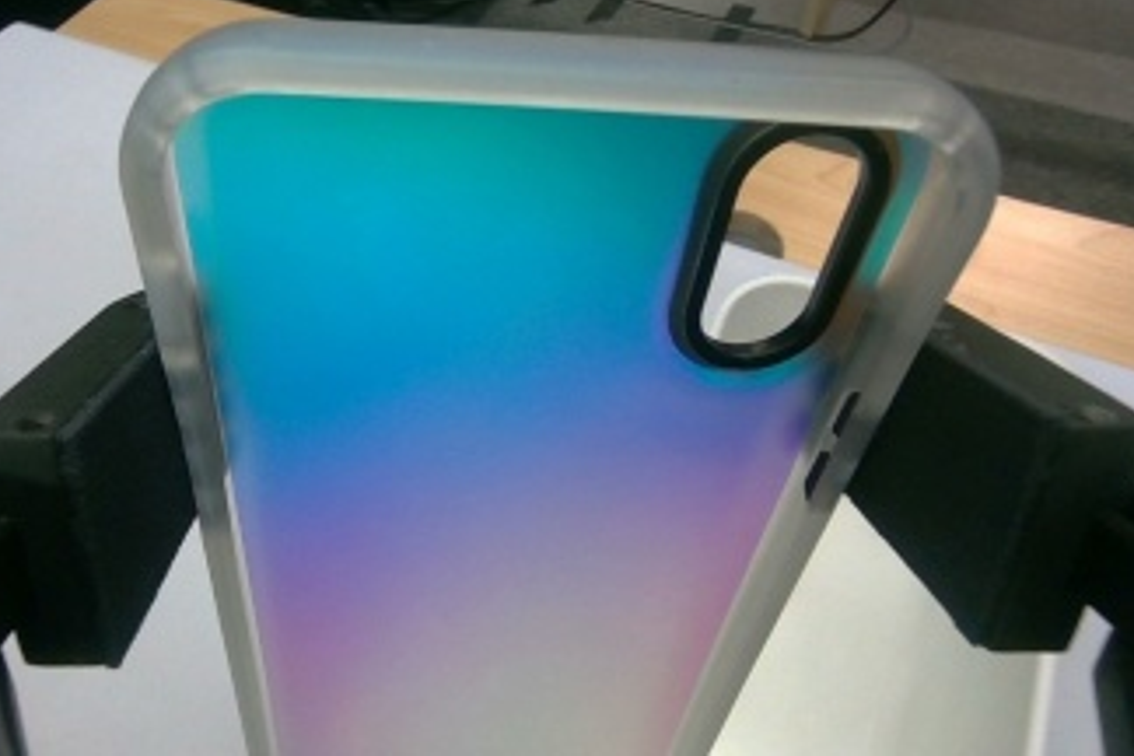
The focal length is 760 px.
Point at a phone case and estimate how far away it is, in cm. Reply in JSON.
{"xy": [519, 491], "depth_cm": 9.1}
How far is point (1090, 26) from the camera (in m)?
1.457
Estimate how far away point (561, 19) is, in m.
1.588
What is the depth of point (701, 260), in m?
0.074
